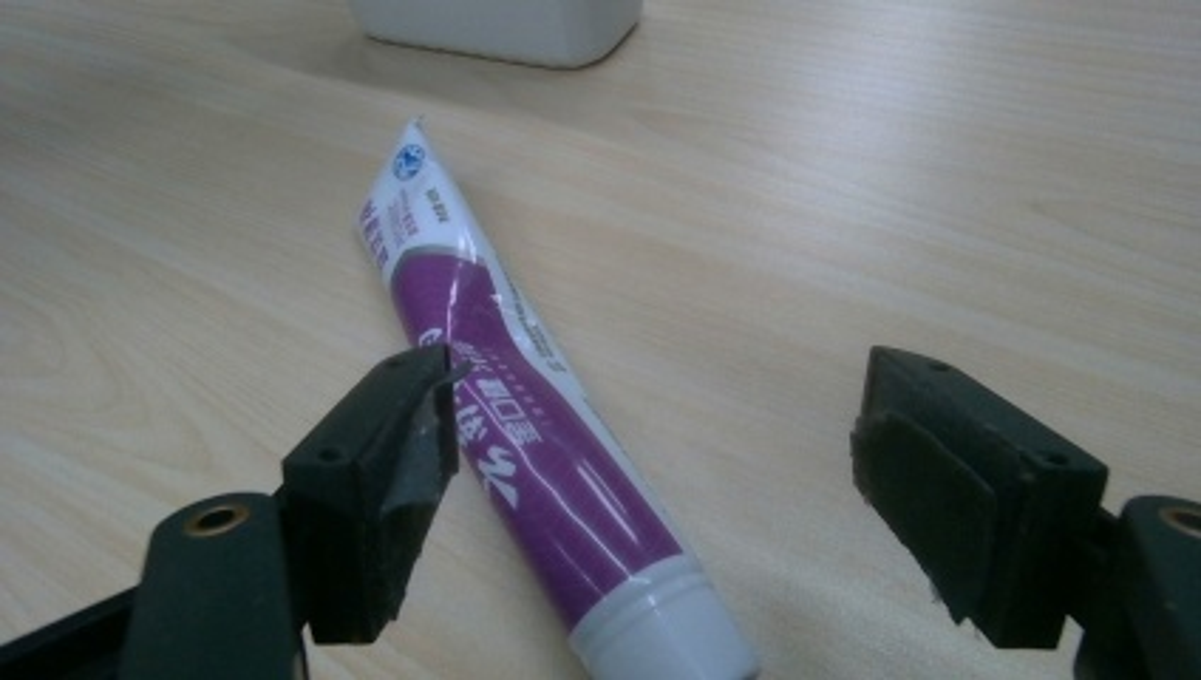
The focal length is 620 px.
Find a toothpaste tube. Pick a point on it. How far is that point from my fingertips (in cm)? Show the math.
Where the fingertips would meet: pixel (647, 387), depth: about 11.2 cm
Toothpaste tube: pixel (644, 616), depth: about 10.9 cm
Forward = object depth - fingertip depth = 10.9 - 11.2 = -0.3 cm
Right of the fingertips: about -0.1 cm
Down from the fingertips: about 4.1 cm
Distance = sqrt(forward^2 + right^2 + down^2) = sqrt((-0.3)^2 + (-0.1)^2 + 4.1^2) = 4.1 cm
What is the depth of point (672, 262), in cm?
20.6
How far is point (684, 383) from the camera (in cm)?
17.7
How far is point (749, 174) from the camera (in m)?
0.229
